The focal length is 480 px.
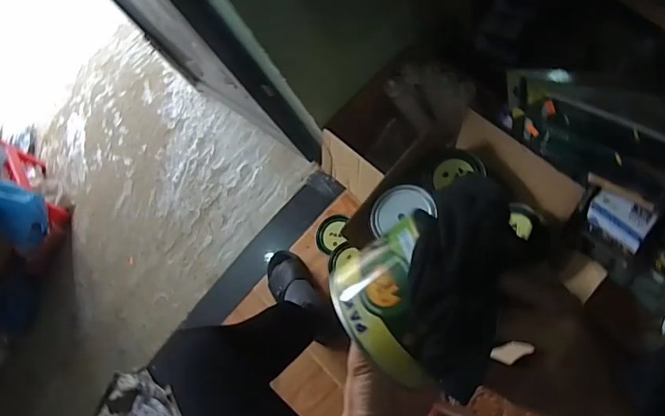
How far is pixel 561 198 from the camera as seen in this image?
721 millimetres

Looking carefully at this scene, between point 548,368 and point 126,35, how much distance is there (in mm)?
2162

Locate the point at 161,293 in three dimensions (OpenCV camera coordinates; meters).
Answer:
(-0.505, 0.233, 1.332)

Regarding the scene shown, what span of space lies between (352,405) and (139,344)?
1136 mm

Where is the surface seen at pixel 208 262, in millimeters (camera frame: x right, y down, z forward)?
(-347, 143, 1305)

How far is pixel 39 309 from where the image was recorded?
139.4 cm

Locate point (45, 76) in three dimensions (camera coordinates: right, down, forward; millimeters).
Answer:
(-1392, -669, 1965)

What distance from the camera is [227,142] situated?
4.735 feet

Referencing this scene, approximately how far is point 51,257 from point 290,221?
2.908 ft

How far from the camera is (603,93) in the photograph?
2.480 feet

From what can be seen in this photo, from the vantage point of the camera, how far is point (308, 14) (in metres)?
0.802

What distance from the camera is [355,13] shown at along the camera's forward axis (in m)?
0.850

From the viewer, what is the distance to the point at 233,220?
1.344 metres

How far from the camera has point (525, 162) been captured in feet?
2.474

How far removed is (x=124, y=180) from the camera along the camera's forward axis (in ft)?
5.064

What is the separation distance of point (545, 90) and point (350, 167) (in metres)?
0.426
